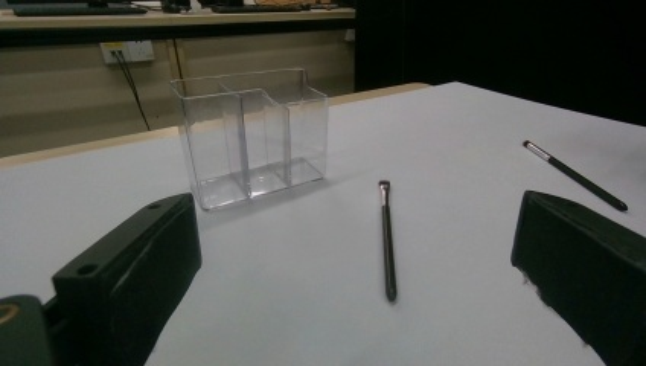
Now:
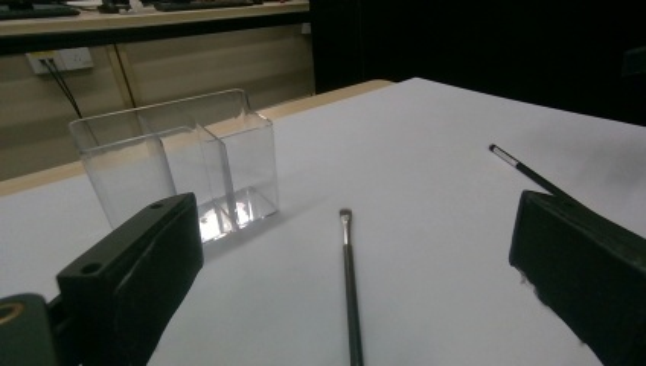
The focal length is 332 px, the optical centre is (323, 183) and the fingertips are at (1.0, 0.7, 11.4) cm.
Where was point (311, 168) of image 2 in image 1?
[354, 148]
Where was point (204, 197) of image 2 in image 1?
[260, 162]
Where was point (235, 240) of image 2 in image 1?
[287, 196]
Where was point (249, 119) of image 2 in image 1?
[307, 95]
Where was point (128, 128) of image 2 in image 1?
[213, 90]
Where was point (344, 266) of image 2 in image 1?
[382, 223]
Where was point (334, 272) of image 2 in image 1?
[373, 225]
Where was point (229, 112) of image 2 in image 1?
[290, 89]
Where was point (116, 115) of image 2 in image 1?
[205, 77]
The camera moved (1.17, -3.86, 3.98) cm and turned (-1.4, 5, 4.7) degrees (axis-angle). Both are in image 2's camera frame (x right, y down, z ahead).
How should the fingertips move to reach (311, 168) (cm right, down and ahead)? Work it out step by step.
Same point in image 1: (354, 148)
Lens distortion: small
Without the rotation = (354, 148) rotated by (1.4, -5, -4.7) degrees = (322, 139)
Disparity in y = 139 - 168 = -29 px
Pixels from centre = 139 - 183 = -44 px
Depth = (focal length * move down - pixels from centre * move ahead) / disparity = (332 * (-3.86) - (-44) * 3.98) / (-29) = (-1281.52 - (-175.12)) / (-29) = -1106.4 / (-29) = 38.2 cm
Right of the camera = (x - centre x) * depth / focal length = (311 - 323) * 38.2 / 332 = -1.4 cm
Down from the camera = (y - centre y) * depth / focal length = (168 - 183) * 38.2 / 332 = -1.7 cm
From the fingertips = (right, down, depth) - fingertips = (-1.4, -1.7, 38.2) - (1.0, 0.7, 11.4) = (-2.4, -2.4, 26.8) cm
Would closing now pinch that exact spot? no
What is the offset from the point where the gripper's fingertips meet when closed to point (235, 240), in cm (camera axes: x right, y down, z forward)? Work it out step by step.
Same point in image 1: (287, 196)
Lens distortion: small
Without the rotation = (287, 196) rotated by (1.4, -5, -4.7) degrees = (258, 192)
Disparity in y = 192 - 240 = -48 px
Pixels from centre = 192 - 183 = 9 px
Depth = (focal length * move down - pixels from centre * move ahead) / disparity = (332 * (-3.86) - 9 * 3.98) / (-48) = (-1281.52 - 35.82) / (-48) = -1317.34 / (-48) = 27.4 cm
Right of the camera = (x - centre x) * depth / focal length = (235 - 323) * 27.4 / 332 = -7.3 cm
Down from the camera = (y - centre y) * depth / focal length = (240 - 183) * 27.4 / 332 = 4.7 cm
From the fingertips = (right, down, depth) - fingertips = (-7.3, 4.7, 27.4) - (1.0, 0.7, 11.4) = (-8.3, 4.0, 16.0) cm
Would closing now pinch that exact spot? no
